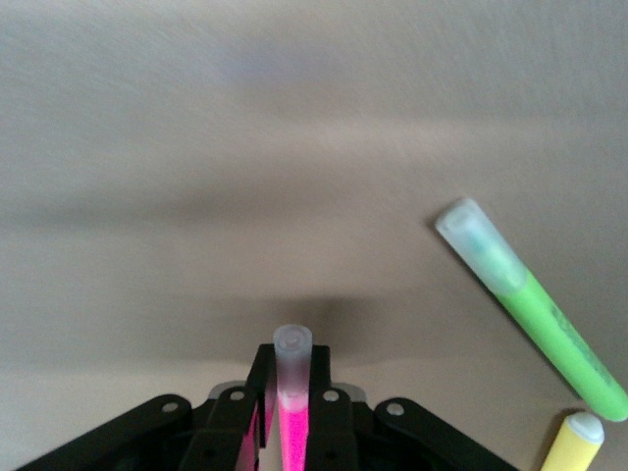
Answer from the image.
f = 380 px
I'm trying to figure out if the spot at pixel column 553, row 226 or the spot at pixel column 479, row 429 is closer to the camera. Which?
the spot at pixel column 553, row 226

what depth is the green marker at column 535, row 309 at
about 156 mm

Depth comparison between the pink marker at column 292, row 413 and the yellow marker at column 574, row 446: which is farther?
the yellow marker

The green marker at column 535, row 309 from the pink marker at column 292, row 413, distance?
about 109 mm

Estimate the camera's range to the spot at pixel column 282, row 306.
about 164 mm

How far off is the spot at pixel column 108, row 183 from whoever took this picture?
about 138 mm

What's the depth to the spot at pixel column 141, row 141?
about 130 mm

